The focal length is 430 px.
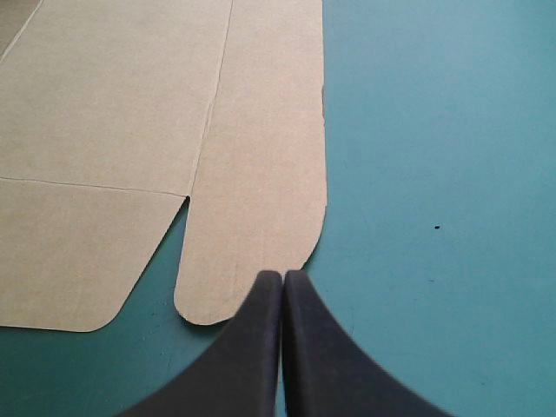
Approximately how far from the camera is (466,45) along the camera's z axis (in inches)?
16.69

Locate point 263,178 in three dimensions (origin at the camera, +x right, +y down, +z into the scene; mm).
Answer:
(-10, -7, 324)

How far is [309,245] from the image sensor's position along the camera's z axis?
29.0cm

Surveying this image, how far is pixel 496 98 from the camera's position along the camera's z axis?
0.38 metres

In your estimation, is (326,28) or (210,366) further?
(326,28)

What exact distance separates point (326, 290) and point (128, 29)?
0.32 metres

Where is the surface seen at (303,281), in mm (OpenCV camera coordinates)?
(7, 23, 107)

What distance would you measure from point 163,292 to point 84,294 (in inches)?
1.86

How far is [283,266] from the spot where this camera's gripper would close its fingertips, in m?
0.16

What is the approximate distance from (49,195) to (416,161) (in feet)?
0.90

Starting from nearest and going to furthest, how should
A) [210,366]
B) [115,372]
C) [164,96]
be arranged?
1. [210,366]
2. [115,372]
3. [164,96]

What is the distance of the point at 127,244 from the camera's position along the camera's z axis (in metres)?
0.28

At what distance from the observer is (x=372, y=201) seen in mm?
316

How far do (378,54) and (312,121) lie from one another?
0.365ft

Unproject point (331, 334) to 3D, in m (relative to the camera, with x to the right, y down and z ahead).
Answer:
(0.011, 0.029, 0.086)

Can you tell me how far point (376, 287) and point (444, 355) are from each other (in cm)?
5.4

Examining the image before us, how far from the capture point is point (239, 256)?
284 mm

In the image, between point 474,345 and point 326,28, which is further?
point 326,28

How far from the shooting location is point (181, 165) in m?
0.33

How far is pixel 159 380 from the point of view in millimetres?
238

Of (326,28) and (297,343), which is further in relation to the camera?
(326,28)

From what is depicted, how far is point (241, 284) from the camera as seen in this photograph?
273 millimetres

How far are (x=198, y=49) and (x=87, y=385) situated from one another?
30.2 cm

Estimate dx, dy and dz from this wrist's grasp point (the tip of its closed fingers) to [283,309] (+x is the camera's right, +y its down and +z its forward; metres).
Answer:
(0.000, -0.004, -0.024)

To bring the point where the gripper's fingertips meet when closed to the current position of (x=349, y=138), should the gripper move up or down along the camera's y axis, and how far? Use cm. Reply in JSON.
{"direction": "up", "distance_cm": 7.3}

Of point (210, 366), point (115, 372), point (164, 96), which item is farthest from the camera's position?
point (164, 96)

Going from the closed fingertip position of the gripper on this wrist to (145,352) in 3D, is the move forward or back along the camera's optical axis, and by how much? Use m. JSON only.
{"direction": "forward", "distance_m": 0.125}
